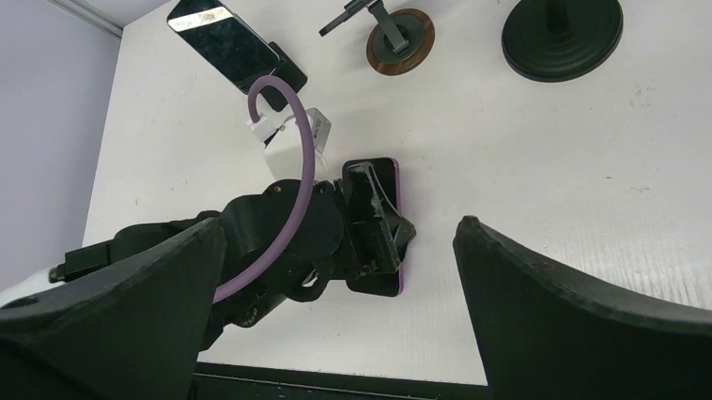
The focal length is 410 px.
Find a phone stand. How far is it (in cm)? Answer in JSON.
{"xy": [564, 26], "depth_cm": 40.8}
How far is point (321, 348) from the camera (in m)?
0.47
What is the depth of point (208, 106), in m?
0.70
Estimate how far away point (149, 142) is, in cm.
77.0
